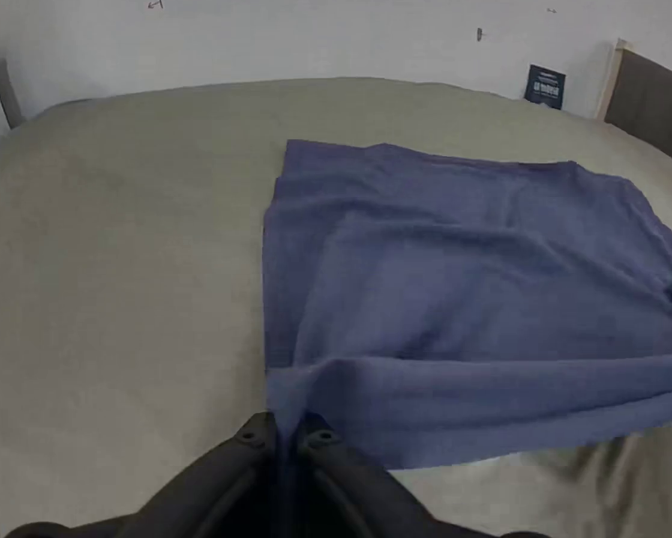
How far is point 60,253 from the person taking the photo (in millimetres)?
286

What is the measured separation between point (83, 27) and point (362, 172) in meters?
1.054

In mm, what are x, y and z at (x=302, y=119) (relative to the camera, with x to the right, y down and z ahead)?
(-55, -272, 578)

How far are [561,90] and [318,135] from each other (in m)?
1.076

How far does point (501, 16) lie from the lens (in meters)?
0.810

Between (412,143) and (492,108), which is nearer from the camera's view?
(412,143)

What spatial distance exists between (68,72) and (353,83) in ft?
3.024

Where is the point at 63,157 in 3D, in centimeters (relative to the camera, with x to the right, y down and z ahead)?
(-49.3, -21.4, 46.7)

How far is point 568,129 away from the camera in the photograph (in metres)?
0.756

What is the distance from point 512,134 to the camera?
24.74 inches

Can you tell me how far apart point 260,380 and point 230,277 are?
10.2 centimetres

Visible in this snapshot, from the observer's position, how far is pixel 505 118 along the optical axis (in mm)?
716

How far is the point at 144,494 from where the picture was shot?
15.1cm

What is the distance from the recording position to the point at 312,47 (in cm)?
85.6

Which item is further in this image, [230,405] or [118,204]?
[118,204]

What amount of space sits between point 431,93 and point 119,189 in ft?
2.565

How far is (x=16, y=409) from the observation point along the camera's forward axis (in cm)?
16.5

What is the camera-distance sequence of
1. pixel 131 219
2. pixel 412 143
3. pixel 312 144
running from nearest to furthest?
1. pixel 131 219
2. pixel 312 144
3. pixel 412 143

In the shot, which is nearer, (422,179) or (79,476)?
(79,476)

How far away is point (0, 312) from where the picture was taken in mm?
221

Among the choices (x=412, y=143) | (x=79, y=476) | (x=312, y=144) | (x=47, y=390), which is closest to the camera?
(x=79, y=476)

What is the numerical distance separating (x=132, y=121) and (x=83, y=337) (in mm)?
573

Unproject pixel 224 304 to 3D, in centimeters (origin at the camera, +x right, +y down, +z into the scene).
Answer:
(-8.8, 2.8, 25.8)
